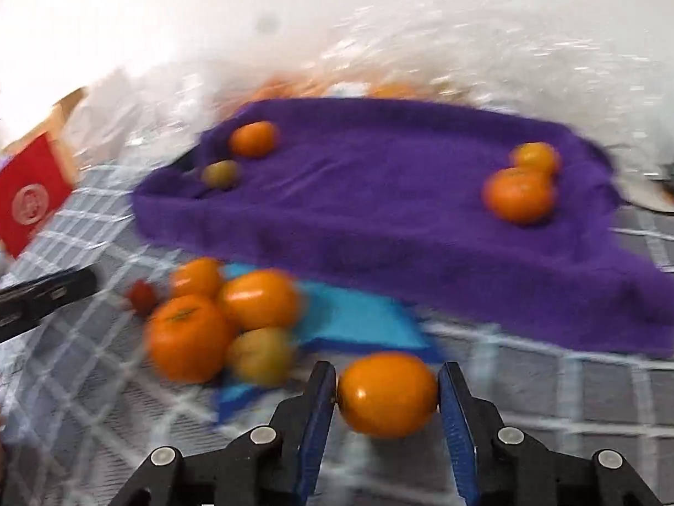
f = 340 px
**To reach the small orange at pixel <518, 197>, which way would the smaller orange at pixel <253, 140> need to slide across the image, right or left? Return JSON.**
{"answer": "right"}

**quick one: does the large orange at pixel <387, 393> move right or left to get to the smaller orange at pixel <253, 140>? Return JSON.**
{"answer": "left"}

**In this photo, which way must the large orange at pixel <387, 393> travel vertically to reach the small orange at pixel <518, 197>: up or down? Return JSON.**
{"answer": "up"}

